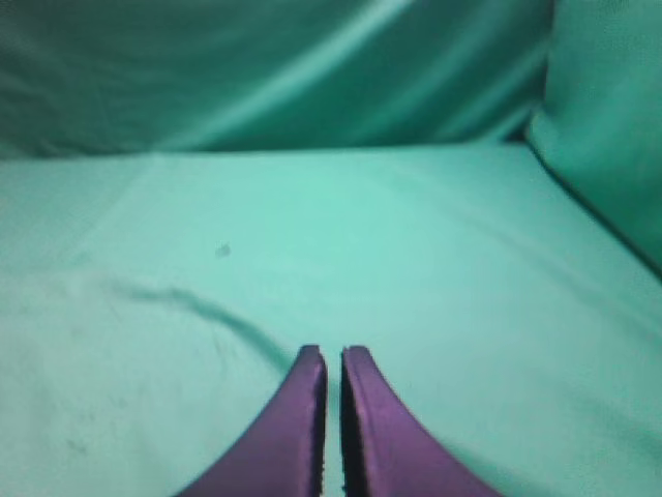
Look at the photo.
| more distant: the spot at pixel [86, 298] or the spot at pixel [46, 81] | The spot at pixel [46, 81]. |
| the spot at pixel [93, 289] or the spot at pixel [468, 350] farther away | The spot at pixel [93, 289]. |
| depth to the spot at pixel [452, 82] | 28 inches. |
